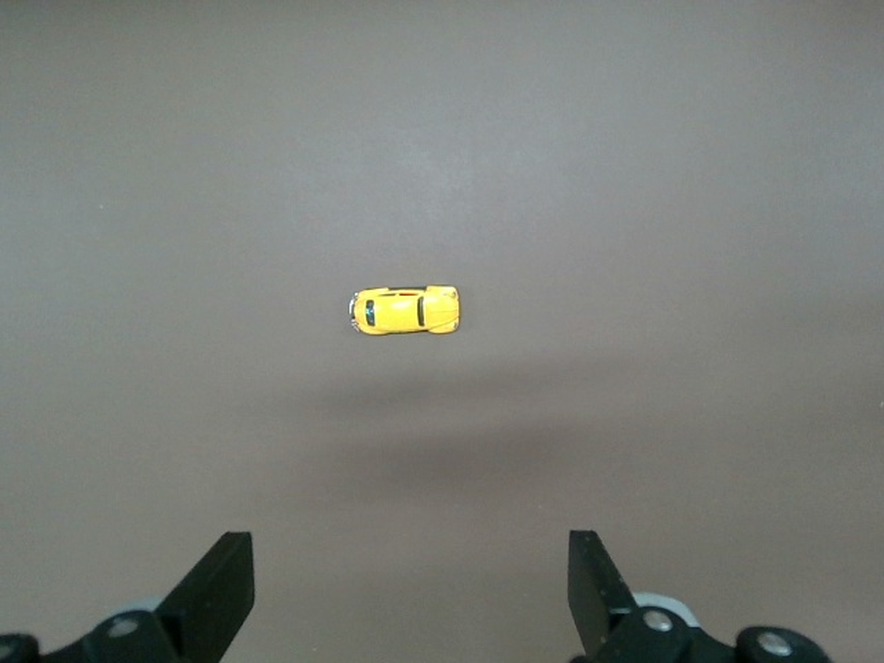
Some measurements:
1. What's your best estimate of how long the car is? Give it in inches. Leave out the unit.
4.4
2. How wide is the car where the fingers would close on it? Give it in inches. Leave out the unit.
1.8
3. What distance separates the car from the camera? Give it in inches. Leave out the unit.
20.8
